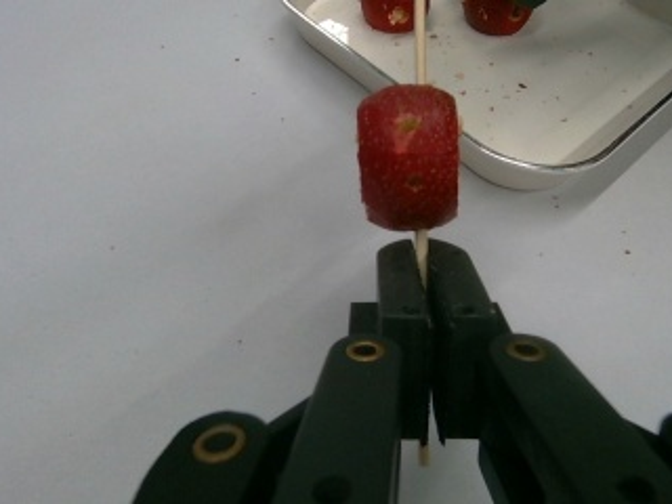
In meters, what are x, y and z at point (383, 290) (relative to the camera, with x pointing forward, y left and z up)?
(0.083, -0.009, -0.007)

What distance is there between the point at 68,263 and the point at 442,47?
6.21 inches

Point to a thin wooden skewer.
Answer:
[418, 43]

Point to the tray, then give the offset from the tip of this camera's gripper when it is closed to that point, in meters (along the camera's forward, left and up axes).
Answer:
[599, 116], offset (0.053, -0.081, 0.058)

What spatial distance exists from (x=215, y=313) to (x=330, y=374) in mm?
72

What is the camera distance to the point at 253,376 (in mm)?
120

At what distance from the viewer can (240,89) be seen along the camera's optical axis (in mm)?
177

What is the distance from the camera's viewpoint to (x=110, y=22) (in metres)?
0.200

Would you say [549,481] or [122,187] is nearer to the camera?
[549,481]

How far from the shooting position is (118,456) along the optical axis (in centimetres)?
11.1

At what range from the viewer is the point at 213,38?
194mm

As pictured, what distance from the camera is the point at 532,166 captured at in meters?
0.130

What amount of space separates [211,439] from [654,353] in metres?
0.121

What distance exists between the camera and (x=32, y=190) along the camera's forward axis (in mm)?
154

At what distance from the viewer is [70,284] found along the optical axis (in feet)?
0.444

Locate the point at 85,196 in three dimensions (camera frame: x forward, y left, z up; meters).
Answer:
(0.152, 0.080, 0.018)

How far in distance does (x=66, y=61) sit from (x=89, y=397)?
0.455 feet

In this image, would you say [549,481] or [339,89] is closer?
[549,481]

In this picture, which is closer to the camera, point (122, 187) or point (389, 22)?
point (122, 187)
